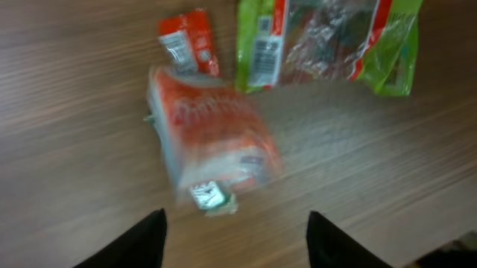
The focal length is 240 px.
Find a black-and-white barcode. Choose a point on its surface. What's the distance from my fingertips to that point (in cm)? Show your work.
Where the fingertips would meet: at (235, 221), depth ≈ 9.5 cm
Black-and-white barcode: at (174, 41), depth ≈ 17.6 cm
Ahead = object depth − fingertip depth = 17.6 − 9.5 = 8.1 cm
Right of the fingertips ≈ -4.5 cm
Down from the fingertips ≈ -10.2 cm
Total distance = √(ahead² + right² + down²) = √(8.1² + (-4.5)² + (-10.2)²) = 13.8 cm
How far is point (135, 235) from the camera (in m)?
0.070
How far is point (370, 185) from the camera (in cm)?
30.4
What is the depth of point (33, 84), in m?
0.159
